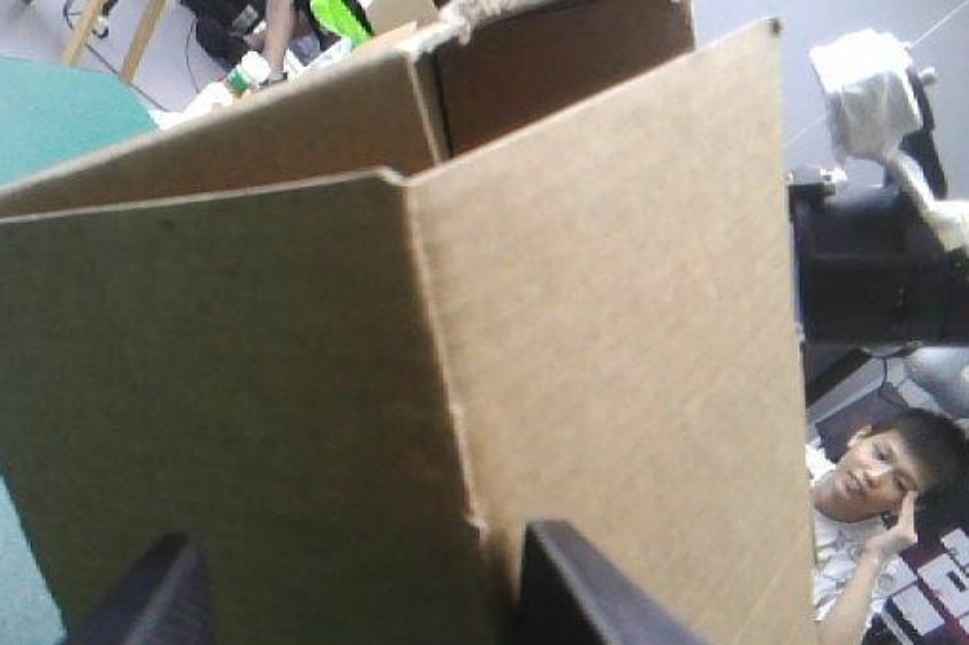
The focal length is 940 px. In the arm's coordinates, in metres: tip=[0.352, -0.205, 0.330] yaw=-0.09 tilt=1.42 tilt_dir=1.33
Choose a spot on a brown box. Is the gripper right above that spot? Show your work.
Brown box: pixel (324, 320)
Going straight down, the gripper lands at: (366, 595)
Offset right in the picture ≈ -0.025 m
Offset up in the picture ≈ 0.015 m
Picture right, in the arm's axes = (cos(yaw), sin(yaw)) = (cos(-0.09), sin(-0.09)) = (0.996, -0.090)
Picture up, in the arm's axes = (-sin(yaw), cos(yaw)) = (0.090, 0.996)
Move = offset right × picture right + offset up × picture up = -0.025 × (0.996, -0.090) + 0.015 × (0.090, 0.996) = (-0.024, 0.017) m
New position = tip + move = (0.352, -0.205) + (-0.024, 0.017) = (0.328, -0.188) m
Length of the move = √((-0.024)² + 0.017²) = 0.029 m
Lined up (within 0.02 m)? 0.029 ≥ 0.02, so no
